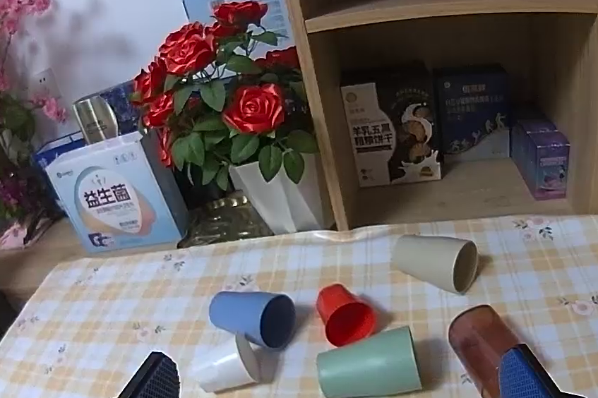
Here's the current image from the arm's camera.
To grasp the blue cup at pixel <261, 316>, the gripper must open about 0.059 meters.
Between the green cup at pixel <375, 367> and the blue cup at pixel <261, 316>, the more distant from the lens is the blue cup.
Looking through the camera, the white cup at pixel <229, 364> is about 0.468 meters away.
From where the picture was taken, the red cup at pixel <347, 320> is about 0.527 meters away.
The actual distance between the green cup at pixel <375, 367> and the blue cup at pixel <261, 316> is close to 0.153 meters.
